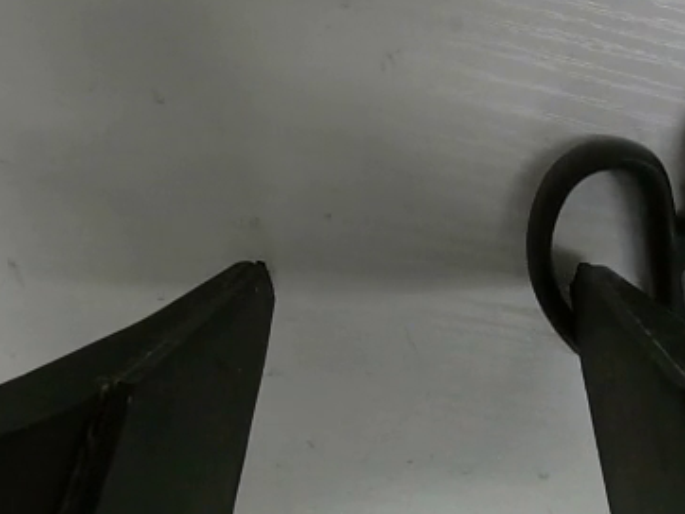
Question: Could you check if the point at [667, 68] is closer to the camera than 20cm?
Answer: yes

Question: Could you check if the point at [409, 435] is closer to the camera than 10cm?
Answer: no

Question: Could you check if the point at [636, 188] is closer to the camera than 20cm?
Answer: yes

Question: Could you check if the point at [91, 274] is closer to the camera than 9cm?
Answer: no

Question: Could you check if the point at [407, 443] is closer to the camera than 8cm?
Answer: no

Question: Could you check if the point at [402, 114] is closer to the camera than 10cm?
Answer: no

